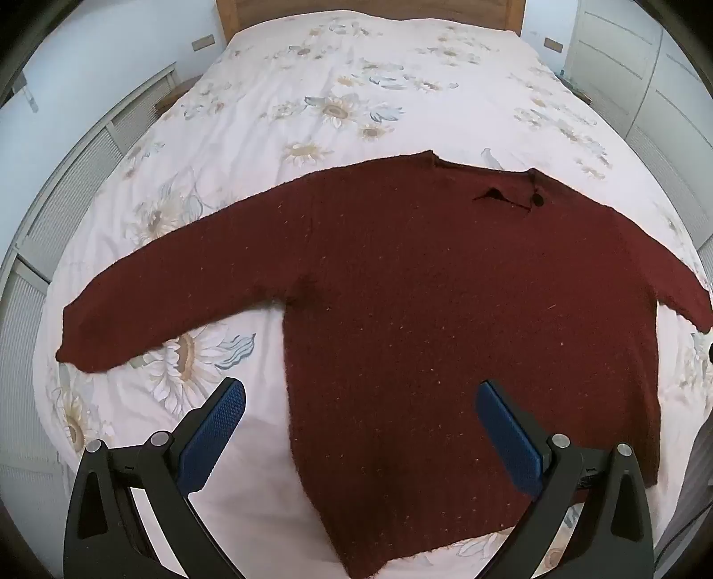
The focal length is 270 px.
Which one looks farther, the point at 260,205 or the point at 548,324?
the point at 260,205

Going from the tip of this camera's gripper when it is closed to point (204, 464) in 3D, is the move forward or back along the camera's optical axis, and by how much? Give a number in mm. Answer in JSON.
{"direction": "back", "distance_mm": 61}

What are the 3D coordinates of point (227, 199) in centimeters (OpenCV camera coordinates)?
(-17.9, -13.7, 32.5)

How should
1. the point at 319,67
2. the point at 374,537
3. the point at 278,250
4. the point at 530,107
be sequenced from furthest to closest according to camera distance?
1. the point at 319,67
2. the point at 530,107
3. the point at 278,250
4. the point at 374,537

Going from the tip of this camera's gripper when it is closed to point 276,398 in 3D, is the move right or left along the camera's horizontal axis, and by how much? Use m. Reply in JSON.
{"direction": "left", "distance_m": 0.067}

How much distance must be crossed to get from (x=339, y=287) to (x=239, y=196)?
206 millimetres

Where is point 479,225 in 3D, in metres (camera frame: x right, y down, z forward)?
(0.128, -0.080, 0.268)

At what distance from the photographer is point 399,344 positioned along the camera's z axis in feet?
0.720

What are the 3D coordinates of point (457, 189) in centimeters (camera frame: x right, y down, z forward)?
(11.5, -13.0, 29.1)

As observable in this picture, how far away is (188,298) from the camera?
24.2 cm

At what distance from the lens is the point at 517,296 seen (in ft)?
0.757

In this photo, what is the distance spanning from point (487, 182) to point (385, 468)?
32.6 cm

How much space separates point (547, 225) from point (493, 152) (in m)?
0.151

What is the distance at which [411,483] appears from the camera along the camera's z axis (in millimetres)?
171

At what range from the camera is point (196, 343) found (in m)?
0.228

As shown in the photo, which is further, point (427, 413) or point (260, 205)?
point (260, 205)

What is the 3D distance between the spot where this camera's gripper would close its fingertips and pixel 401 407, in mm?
88

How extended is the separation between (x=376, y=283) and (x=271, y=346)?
0.350 ft

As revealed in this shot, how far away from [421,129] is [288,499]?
1.608ft

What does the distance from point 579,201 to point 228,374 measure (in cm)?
47.4

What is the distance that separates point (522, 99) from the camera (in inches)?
18.22

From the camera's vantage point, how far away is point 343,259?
0.837 ft

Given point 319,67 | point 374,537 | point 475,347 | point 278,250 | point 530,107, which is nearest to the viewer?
point 374,537

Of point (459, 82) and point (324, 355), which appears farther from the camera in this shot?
point (459, 82)

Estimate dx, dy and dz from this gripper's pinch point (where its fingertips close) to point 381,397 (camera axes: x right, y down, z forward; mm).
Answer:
(17, 39, 71)

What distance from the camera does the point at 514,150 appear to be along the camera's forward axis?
33.9 centimetres

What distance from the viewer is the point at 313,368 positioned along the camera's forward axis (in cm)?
21.5
